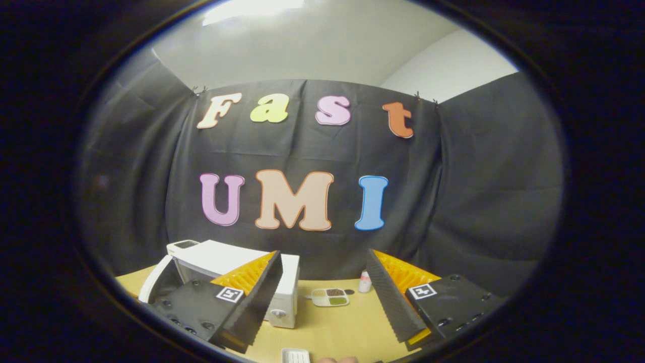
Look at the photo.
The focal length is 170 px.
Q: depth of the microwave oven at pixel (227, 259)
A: 43.6 cm.
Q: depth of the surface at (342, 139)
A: 81.4 cm.
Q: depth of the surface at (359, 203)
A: 79.2 cm.
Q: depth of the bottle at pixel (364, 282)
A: 63.6 cm.
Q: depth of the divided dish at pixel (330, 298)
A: 57.0 cm.
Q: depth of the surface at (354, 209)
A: 78.6 cm.
